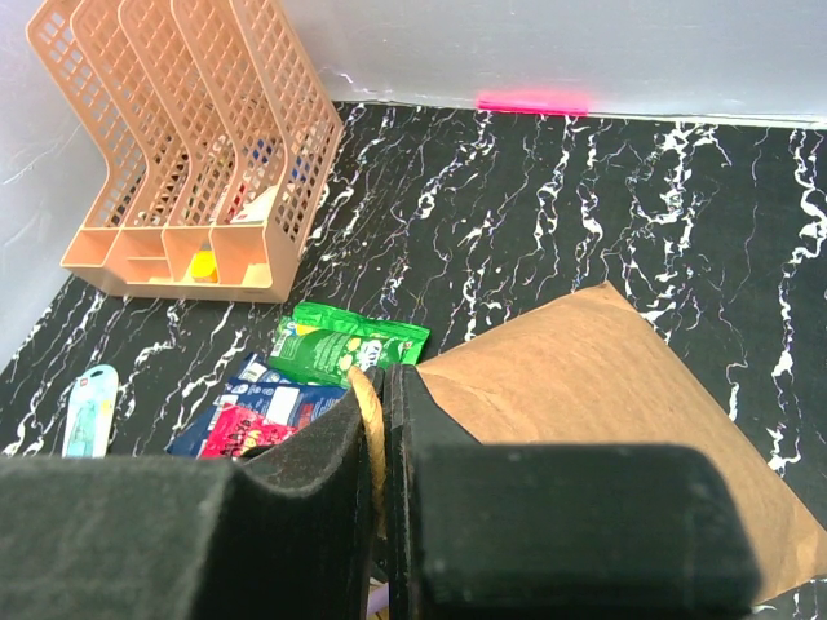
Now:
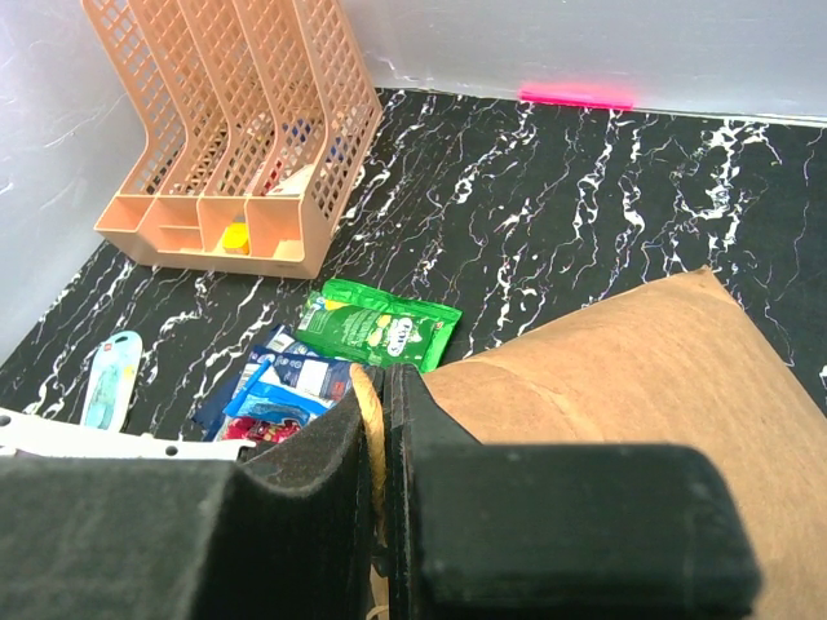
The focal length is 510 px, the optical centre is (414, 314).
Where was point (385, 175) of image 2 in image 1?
[349, 192]
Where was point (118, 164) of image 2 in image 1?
[81, 194]
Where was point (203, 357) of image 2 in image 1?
[179, 387]
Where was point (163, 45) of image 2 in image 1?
[115, 75]
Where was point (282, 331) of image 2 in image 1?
[254, 360]
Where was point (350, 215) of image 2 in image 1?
[317, 235]
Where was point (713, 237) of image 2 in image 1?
[669, 241]
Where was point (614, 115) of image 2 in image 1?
[570, 121]
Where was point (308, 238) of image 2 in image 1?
[274, 263]
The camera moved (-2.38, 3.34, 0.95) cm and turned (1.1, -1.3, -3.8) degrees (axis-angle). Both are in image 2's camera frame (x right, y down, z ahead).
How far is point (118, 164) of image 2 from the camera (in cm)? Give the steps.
Same point in image 1: (81, 194)
Lens distortion: small
Corrected for the turn = (81, 194) rotated by (-1.1, 1.3, 3.8) degrees = (107, 185)
Shift in y = 185 - 164 = 21 px
Pixels from centre = 185 - 314 = -129 px
Depth = (focal length × move down - pixels from centre × move ahead) / shift = (510 × 3.34 - (-129) × 0.95) / 21 = (1703.4 - (-122.55)) / 21 = 1825.95 / 21 = 87.0 cm
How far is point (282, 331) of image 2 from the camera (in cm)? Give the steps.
Same point in image 1: (254, 360)
Lens distortion: small
Corrected for the turn = (254, 360) rotated by (-1.1, 1.3, 3.8) degrees = (263, 359)
Shift in y = 359 - 331 = 28 px
Pixels from centre = 359 - 314 = 45 px
Depth = (focal length × move down - pixels from centre × move ahead) / shift = (510 × 3.34 - 45 × 0.95) / 28 = (1703.4 - 42.75) / 28 = 1660.65 / 28 = 59.3 cm
